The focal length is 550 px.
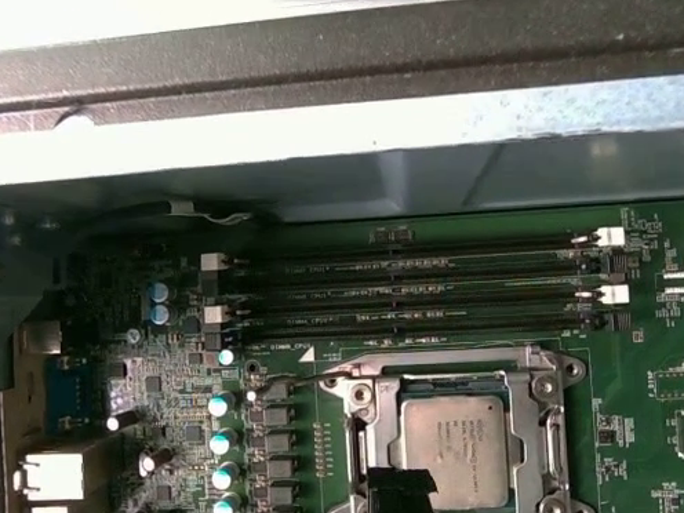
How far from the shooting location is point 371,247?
219 millimetres

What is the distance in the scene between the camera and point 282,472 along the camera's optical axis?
8.42 inches

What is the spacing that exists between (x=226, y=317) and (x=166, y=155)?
141 millimetres

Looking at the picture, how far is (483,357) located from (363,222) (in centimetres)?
7.0

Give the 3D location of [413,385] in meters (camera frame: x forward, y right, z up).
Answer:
(0.211, 0.028, -0.050)

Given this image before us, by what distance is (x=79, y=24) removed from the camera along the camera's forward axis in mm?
266

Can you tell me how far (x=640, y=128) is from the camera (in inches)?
2.61

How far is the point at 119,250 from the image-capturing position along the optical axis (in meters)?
0.234

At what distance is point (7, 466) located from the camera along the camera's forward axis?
199mm

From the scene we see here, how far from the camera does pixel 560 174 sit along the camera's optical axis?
14.8 cm

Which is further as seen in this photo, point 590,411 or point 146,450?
point 146,450

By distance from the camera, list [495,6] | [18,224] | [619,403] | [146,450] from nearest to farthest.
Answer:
[495,6] < [18,224] < [619,403] < [146,450]

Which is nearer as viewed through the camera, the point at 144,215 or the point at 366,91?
the point at 366,91

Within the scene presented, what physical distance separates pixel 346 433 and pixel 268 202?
0.093 metres

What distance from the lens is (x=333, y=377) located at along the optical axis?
211 millimetres

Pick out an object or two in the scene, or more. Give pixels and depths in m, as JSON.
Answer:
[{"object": "cover", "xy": [545, 437], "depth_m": 0.202}]

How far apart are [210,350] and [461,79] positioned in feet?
0.559

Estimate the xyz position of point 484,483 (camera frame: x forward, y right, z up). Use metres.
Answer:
(0.202, 0.054, -0.085)
